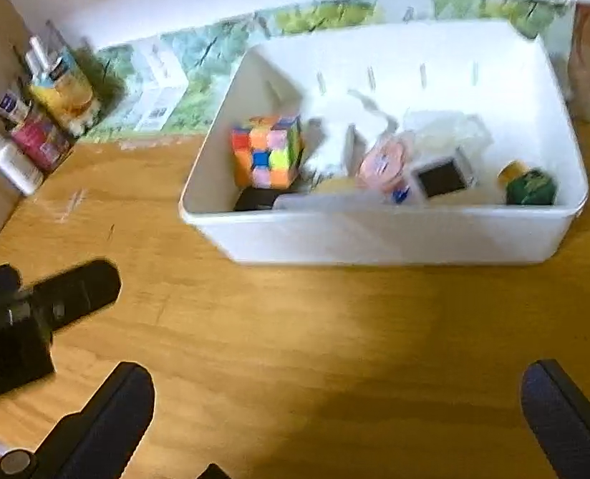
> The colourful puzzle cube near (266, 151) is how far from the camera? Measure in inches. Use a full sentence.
The depth of the colourful puzzle cube near (266, 151) is 15.9 inches.
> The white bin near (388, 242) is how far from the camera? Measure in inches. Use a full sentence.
The depth of the white bin near (388, 242) is 12.9 inches.
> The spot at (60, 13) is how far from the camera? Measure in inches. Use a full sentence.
The depth of the spot at (60, 13) is 21.9 inches.
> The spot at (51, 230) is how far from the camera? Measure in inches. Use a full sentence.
The depth of the spot at (51, 230) is 21.9 inches.
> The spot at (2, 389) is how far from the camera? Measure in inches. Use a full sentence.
The depth of the spot at (2, 389) is 3.7 inches.
